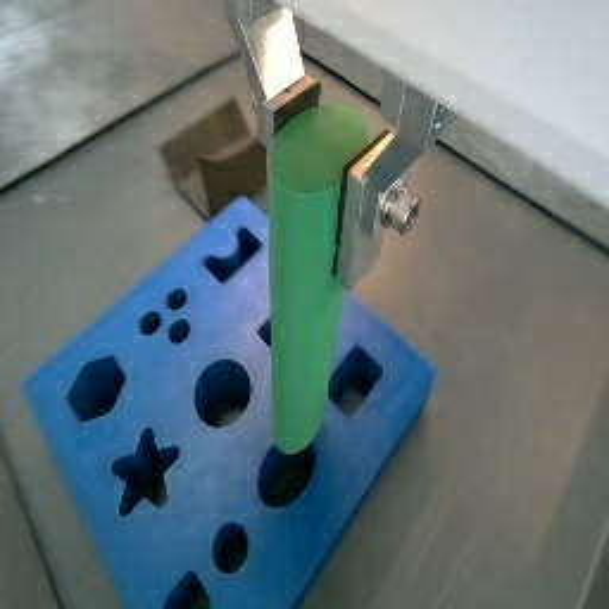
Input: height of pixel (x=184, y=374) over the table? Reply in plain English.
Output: Its height is 4.9 cm.
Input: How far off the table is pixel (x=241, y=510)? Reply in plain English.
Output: Its height is 4.9 cm.
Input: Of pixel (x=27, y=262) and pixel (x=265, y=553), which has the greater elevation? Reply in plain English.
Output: It's pixel (x=265, y=553).
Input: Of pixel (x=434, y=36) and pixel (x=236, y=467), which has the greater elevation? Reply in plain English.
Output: It's pixel (x=434, y=36).
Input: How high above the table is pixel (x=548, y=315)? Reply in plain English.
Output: Its height is 0.0 cm.
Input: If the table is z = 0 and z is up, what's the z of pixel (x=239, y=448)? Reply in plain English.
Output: Its height is 4.9 cm.
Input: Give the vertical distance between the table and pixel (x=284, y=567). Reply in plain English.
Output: Its height is 4.9 cm.
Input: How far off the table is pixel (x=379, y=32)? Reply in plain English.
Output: Its height is 26.3 cm.
